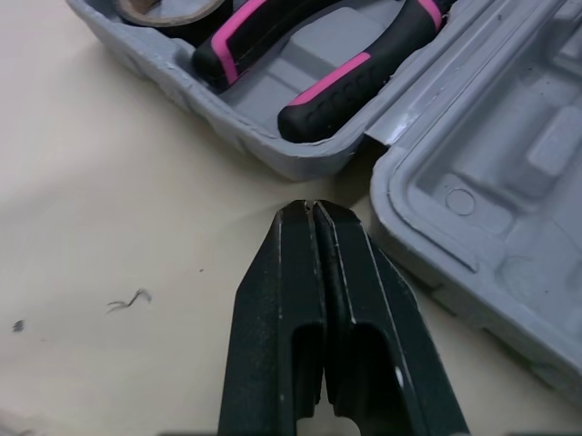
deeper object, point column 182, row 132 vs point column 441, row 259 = Point column 182, row 132.
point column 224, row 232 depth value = 4.1 inches.
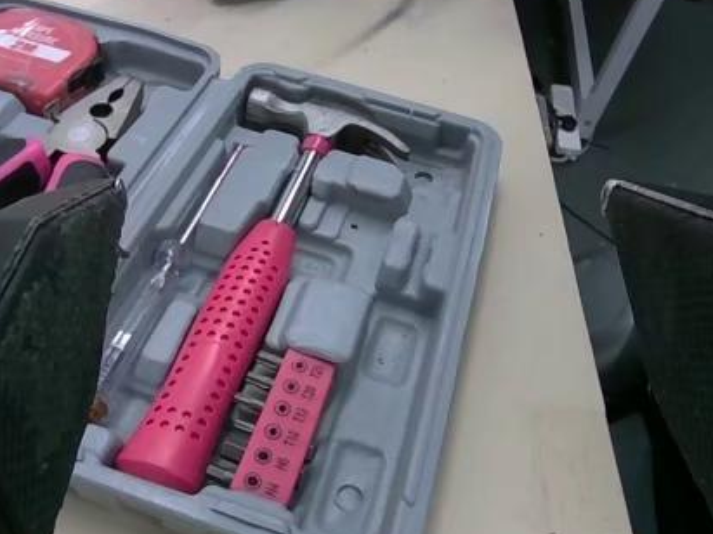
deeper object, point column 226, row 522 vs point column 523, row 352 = Point column 523, row 352.
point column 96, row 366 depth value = 3.4 inches.
